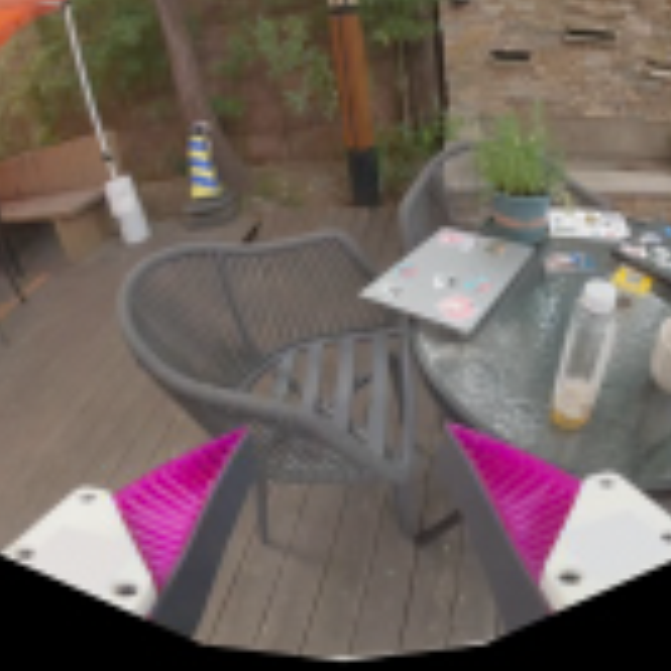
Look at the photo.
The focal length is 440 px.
[request] For this image, determine the depth of the bottle at x=587, y=355.
(A) 0.46 metres
(B) 0.27 metres
(C) 0.16 metres
[reply] A
[request] What distance is point x=406, y=68 from the camera at?
(A) 3.07 metres
(B) 1.40 metres
(C) 0.29 metres
(D) 0.64 metres
[reply] A
[request] Tell me the distance between the bottle at x=587, y=355 and point x=169, y=436.
(A) 0.73 metres
(B) 1.47 metres
[reply] B
